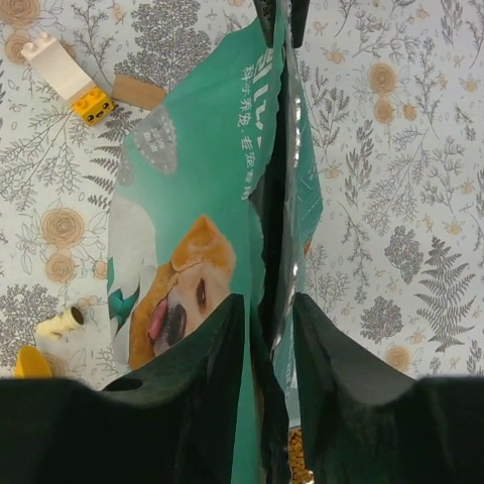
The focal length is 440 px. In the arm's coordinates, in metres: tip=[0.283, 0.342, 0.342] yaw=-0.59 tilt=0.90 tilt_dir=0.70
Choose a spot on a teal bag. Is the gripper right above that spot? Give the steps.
Teal bag: pixel (185, 221)
Going straight down, the gripper lands at: (169, 256)
Offset right in the image ≈ -0.015 m, ignoring height (the point only appears right of the landing spot because of the viewpoint)
Offset up in the image ≈ 0.030 m
Image right, in the arm's axes = (cos(yaw), sin(yaw)) = (cos(-0.59), sin(-0.59)) = (0.831, -0.556)
Image up, in the arm's axes = (-sin(yaw), cos(yaw)) = (0.556, 0.831)
Move = offset right × image right + offset up × image up = -0.015 × (0.831, -0.556) + 0.030 × (0.556, 0.831) = (0.004, 0.033) m
New position = tip + move = (0.283, 0.342) + (0.004, 0.033) = (0.287, 0.375) m
Length of the move = √(0.004² + 0.033²) = 0.033 m
Lined up (within 0.02 m)? 0.033 ≥ 0.02, so no
